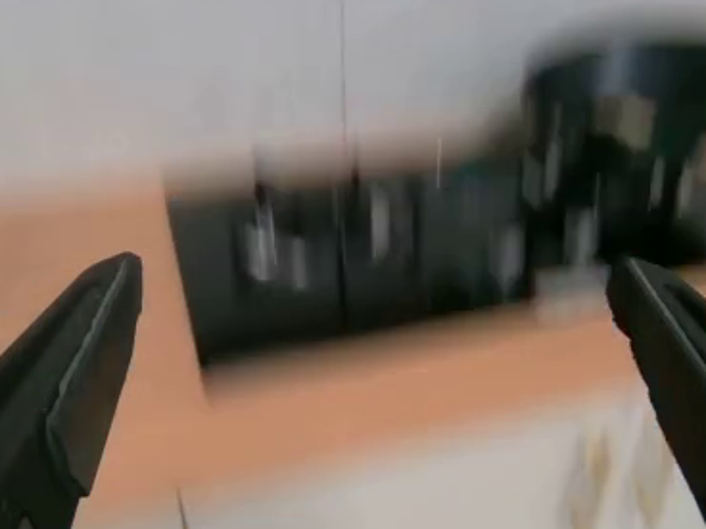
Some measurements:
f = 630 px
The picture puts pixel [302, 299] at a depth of 0.538 m.
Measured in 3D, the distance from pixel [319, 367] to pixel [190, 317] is 0.119 m.
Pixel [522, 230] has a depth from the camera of 0.627 m.
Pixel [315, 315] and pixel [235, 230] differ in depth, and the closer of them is pixel [315, 315].
